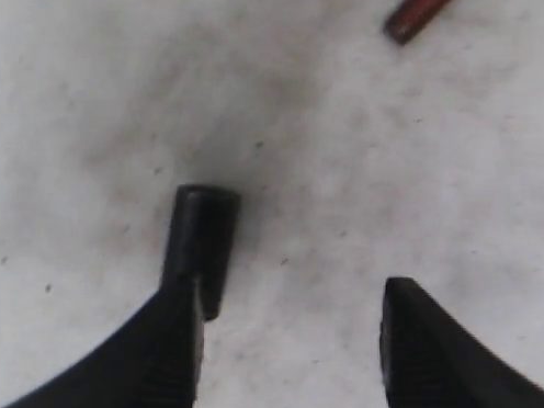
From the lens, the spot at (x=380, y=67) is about 0.152 metres away.
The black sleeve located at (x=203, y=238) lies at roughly 0.147 metres from the camera.
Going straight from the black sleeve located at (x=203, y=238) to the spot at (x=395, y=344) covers 0.058 metres.
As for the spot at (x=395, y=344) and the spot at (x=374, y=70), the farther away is the spot at (x=374, y=70).
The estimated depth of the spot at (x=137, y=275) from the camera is 0.163 metres.
